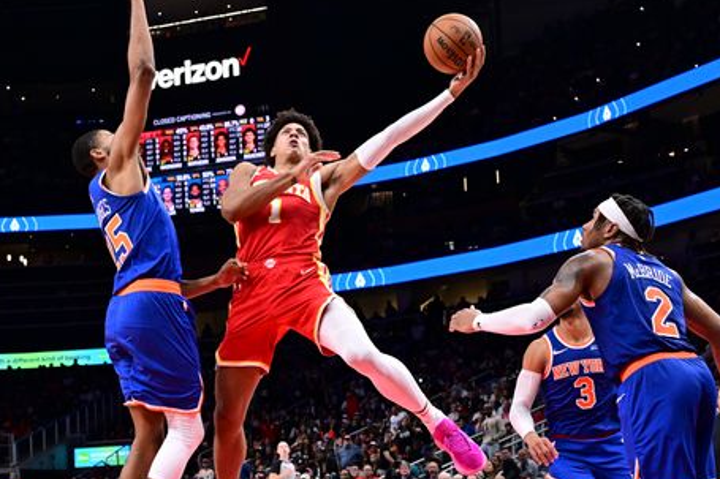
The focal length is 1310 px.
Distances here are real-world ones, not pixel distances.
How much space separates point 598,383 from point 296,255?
84.5 inches

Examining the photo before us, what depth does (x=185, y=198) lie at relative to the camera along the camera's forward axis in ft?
106

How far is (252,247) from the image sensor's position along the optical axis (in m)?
6.13

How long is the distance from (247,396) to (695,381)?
199 cm

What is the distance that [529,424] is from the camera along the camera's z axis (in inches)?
290

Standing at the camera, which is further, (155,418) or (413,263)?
(413,263)

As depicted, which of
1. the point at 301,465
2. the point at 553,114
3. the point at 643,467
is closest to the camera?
the point at 643,467

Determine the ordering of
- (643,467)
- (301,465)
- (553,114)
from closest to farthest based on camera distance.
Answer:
(643,467) → (301,465) → (553,114)

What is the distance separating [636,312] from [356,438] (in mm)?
21252

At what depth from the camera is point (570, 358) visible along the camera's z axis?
7392mm

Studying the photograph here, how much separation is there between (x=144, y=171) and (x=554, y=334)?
261cm

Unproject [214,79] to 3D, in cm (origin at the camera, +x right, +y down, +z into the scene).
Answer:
(-373, -409, 3371)

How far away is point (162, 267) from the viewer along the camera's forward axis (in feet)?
19.6

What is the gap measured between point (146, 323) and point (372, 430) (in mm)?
21173

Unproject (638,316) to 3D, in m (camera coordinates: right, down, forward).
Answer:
(1.20, 0.33, 5.70)

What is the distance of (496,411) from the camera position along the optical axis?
2389 centimetres

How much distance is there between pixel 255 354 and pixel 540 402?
63.5ft

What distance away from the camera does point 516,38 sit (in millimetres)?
34916

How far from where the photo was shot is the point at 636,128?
105 feet

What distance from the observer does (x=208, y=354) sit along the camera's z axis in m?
35.8

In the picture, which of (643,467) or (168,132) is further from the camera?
(168,132)

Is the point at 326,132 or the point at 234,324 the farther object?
the point at 326,132

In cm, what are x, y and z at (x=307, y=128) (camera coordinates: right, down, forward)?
(-26, -54, 646)
